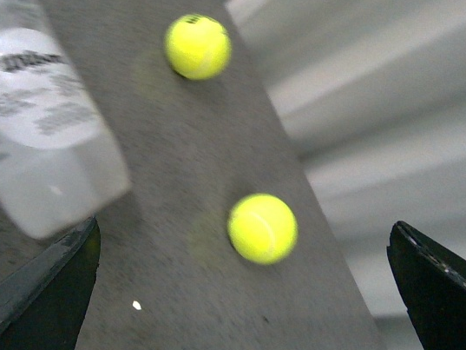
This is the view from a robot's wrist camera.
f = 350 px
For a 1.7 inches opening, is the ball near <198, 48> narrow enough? Nope
